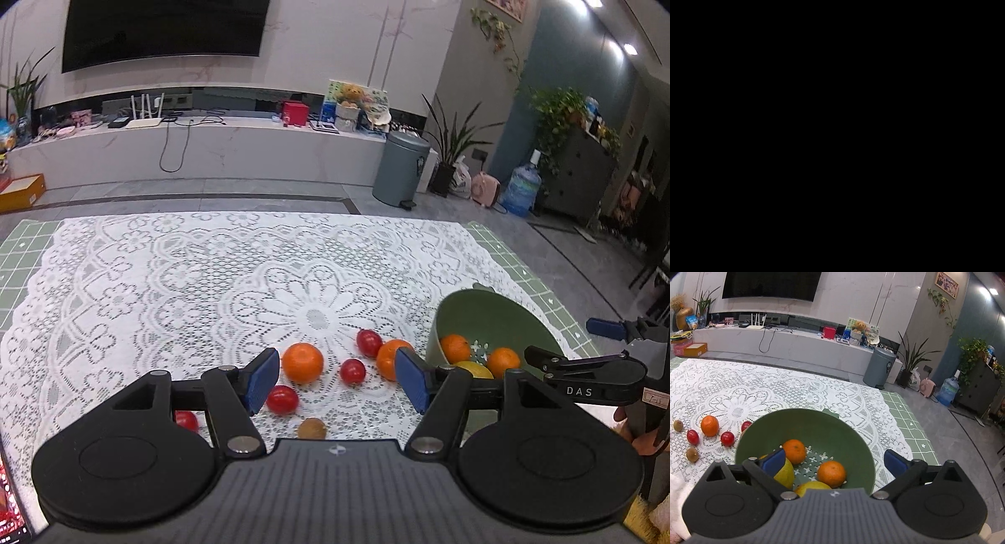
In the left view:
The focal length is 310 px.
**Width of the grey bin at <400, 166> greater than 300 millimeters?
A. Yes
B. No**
B

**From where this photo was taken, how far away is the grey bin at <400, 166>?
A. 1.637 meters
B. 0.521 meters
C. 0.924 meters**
A

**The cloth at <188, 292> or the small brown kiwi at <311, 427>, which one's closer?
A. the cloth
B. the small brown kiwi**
B

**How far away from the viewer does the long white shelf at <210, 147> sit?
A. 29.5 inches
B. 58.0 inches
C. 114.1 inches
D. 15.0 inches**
B

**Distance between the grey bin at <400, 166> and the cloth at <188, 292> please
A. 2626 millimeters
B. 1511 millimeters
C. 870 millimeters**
B

